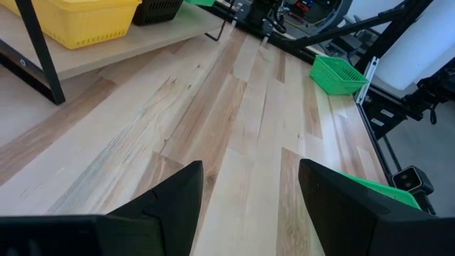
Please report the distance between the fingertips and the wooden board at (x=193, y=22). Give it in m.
~0.449 m
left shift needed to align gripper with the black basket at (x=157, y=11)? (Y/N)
Y
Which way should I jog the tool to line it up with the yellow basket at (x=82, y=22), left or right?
left
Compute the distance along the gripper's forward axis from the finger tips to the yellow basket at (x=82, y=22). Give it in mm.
~181 mm
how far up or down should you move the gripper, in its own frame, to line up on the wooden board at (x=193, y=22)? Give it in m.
0.104 m up
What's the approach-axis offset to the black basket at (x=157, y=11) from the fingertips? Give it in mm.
~318 mm
